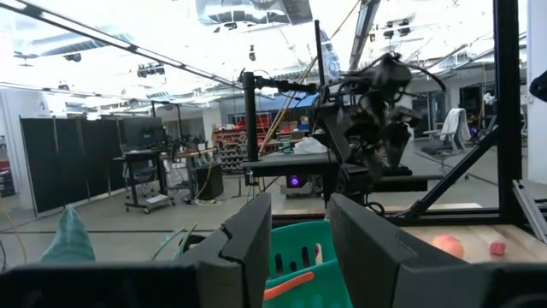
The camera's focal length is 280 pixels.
Camera-to-point 82,176 range?
A) 2.0 metres
B) 0.4 metres
C) 0.9 metres
D) 4.4 metres
D
What's the distance from my viewpoint to point 50,260?
0.2 metres
depth from camera for point 414,52
A) 4.6 metres
B) 3.1 metres
C) 6.7 metres
D) 2.1 metres
A
Point 16,81 is less than 3 metres from camera, true?
A) Yes
B) No
B
Compute the depth of point 283,34 in camera coordinates.
A) 4.6 metres
B) 7.4 metres
C) 11.8 metres
A
